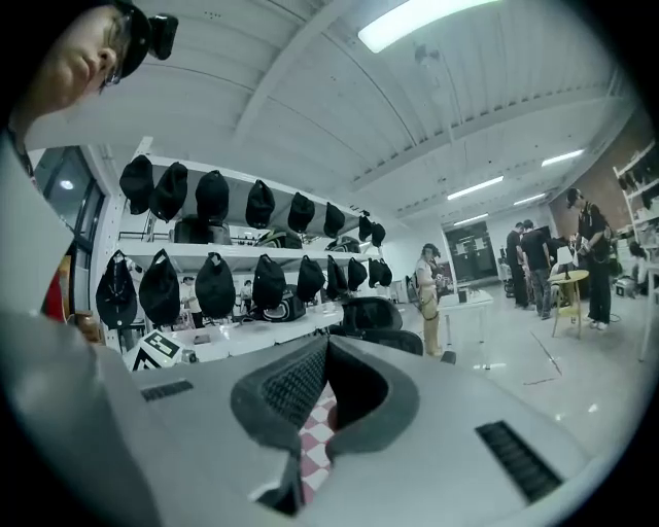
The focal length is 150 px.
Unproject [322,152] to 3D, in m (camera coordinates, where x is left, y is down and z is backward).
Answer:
(0.082, -1.422, -1.782)

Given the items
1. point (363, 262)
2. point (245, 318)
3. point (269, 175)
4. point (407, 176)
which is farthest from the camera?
point (407, 176)

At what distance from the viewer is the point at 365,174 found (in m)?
2.32

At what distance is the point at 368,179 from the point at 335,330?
7.714 ft

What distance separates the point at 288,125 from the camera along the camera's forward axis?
51.12 inches

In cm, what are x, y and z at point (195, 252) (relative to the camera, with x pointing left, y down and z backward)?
(53.2, -3.5, -50.3)

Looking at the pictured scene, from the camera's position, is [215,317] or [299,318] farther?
[299,318]

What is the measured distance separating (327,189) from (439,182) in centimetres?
231.9

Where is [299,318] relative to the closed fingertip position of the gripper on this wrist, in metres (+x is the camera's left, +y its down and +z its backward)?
(0.196, 0.334, -0.898)

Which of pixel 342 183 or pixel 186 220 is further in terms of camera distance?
pixel 342 183

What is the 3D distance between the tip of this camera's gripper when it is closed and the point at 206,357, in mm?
651

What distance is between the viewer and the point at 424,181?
259.2 centimetres

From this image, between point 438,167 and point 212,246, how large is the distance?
328.4cm

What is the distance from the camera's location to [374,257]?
144.2 cm

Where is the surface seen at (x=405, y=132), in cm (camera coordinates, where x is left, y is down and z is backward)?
(-95.9, -163.2, -150.0)

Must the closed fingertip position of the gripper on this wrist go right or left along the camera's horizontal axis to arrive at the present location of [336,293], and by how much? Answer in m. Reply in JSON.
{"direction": "right", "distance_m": 0.051}

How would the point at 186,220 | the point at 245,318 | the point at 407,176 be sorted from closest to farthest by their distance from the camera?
the point at 186,220 < the point at 245,318 < the point at 407,176

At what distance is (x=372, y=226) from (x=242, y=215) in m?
1.10

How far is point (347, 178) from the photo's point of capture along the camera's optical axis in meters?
2.40

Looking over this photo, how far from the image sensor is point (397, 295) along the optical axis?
173.48 inches

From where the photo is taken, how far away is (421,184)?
2.70 metres

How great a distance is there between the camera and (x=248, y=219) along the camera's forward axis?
0.69 metres

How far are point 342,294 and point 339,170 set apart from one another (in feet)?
6.58

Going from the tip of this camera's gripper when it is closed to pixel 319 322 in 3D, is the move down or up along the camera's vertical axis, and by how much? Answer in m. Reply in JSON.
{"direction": "down", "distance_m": 0.302}

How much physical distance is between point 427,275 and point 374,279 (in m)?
1.04

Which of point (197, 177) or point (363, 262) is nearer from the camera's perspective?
point (197, 177)

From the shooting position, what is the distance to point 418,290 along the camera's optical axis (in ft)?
6.20
